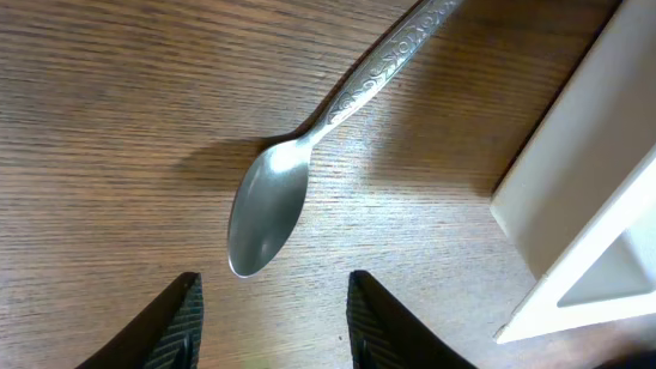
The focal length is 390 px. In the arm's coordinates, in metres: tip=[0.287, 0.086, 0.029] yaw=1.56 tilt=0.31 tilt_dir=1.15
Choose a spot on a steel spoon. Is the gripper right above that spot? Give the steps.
Steel spoon: at (269, 199)
Spot straight below the gripper: (242, 195)
Gap right in the image ≈ 0.009 m
Gap up in the image ≈ -0.003 m
Image right, in the arm's axes = (cos(yaw), sin(yaw)) = (cos(1.56), sin(1.56)) = (0.011, 1.000)
Image up, in the arm's axes = (-sin(yaw), cos(yaw)) = (-1.000, 0.011)
Move = gap right × image right + gap up × image up = 0.009 × (0.011, 1.000) + (-0.003) × (-1.000, 0.011) = (0.003, 0.009) m
New position = tip + move = (0.287, 0.086) + (0.003, 0.009) = (0.290, 0.095) m
Distance to move = √(0.003² + 0.009²) = 0.009 m
Lined up (within 0.02 m)? 0.009 < 0.02, so yes
